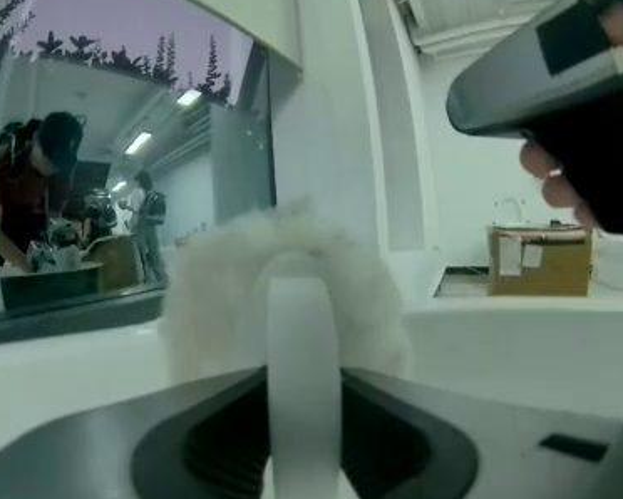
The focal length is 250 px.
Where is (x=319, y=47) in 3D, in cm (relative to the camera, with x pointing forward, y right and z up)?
(69.0, 2.8, 65.9)

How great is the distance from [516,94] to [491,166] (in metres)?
2.88

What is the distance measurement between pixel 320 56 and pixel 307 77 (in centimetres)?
8.4

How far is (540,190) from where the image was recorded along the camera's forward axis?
197.0cm

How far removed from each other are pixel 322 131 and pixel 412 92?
120.9 centimetres

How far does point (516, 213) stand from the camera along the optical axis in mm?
1949

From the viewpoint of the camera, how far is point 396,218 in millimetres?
1436

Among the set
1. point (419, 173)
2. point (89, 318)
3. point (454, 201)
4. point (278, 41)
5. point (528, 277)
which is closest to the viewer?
point (89, 318)

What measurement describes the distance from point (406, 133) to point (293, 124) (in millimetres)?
880

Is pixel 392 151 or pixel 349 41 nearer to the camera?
pixel 349 41

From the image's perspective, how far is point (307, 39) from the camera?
2.309 ft

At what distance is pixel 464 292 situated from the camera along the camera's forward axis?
75.93 inches

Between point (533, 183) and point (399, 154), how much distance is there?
1.79 metres

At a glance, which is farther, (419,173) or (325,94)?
(419,173)

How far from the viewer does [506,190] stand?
214.7 cm

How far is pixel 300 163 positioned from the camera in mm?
789

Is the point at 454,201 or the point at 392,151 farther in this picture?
the point at 454,201

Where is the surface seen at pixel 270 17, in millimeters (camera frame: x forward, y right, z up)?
(584, -120, 692)

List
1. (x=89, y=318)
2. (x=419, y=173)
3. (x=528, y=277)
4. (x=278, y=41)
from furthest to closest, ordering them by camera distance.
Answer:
1. (x=419, y=173)
2. (x=528, y=277)
3. (x=278, y=41)
4. (x=89, y=318)

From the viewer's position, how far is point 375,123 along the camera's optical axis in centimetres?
69.5

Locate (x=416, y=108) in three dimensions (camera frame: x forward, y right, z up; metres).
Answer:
(1.512, 0.716, 0.956)

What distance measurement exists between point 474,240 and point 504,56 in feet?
9.16

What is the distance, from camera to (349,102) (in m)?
0.67
